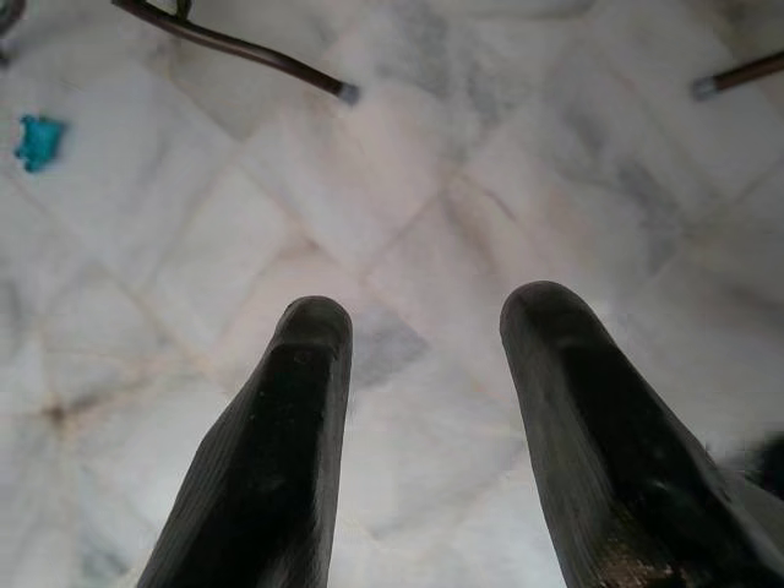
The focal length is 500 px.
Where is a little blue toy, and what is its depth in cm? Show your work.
Pixel: (37, 150)
Opposite edges: (35, 171), (43, 117)
Apparent size = √((43 − 35)² + (171 − 117)²) = 55 px
Physical size ≈ 8.9 cm
Depth = focal length × physical size / apparent size = 500 × 8.9 / 55 = 80.9 cm
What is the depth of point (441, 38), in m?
0.678
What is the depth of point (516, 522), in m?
0.632
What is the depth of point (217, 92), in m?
0.769
